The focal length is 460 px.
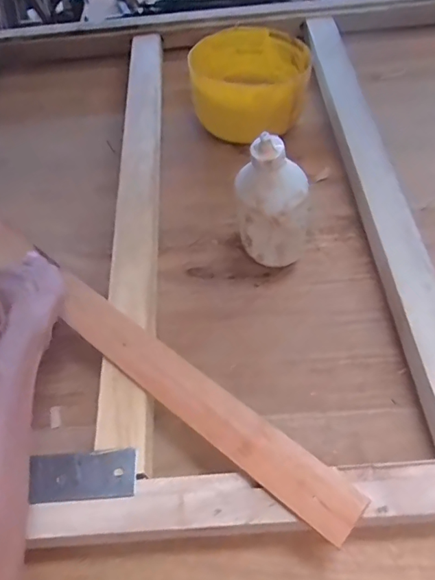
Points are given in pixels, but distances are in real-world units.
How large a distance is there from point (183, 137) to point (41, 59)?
0.348m

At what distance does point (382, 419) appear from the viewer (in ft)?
1.429

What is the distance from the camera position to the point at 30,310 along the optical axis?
37.9 cm

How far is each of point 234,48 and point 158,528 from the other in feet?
2.114

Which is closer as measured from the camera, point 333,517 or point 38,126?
point 333,517

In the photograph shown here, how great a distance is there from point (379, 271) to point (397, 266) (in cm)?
3.4

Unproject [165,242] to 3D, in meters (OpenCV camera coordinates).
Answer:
(-0.066, -0.060, 0.580)

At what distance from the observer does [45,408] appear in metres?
0.461

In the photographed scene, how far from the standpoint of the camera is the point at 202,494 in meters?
0.367

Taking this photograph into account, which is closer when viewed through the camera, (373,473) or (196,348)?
(373,473)

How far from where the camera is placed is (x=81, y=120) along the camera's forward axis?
0.741 m

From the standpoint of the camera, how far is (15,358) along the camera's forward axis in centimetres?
33.6

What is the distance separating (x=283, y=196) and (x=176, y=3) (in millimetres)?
787

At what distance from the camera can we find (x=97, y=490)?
0.376m

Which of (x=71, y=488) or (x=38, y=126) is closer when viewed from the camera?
(x=71, y=488)

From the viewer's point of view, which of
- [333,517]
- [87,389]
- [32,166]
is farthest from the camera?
[32,166]

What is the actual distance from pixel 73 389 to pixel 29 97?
0.555 m

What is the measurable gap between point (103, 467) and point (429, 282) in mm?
355

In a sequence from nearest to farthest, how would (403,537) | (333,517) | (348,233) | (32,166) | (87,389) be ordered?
(333,517) < (403,537) < (87,389) < (348,233) < (32,166)

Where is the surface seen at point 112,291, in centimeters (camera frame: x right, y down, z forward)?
(-11.2, 0.1, 49.9)

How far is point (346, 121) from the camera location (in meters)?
0.631

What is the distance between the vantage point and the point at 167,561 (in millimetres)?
383

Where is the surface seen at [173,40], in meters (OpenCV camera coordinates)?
(-0.080, -0.451, 0.839)
